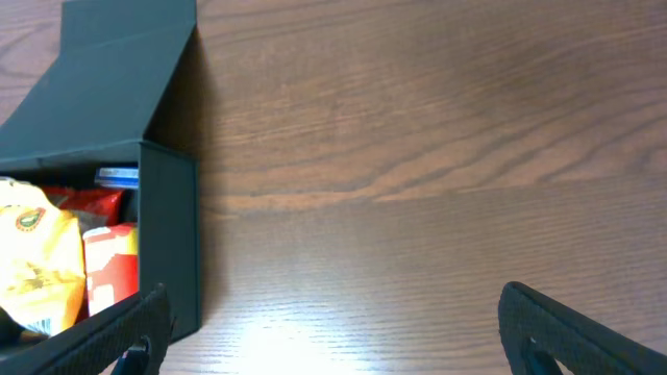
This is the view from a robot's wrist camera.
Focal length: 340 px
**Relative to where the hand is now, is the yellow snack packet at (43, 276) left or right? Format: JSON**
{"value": "left"}

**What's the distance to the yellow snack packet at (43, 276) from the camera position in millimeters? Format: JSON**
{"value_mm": 316}

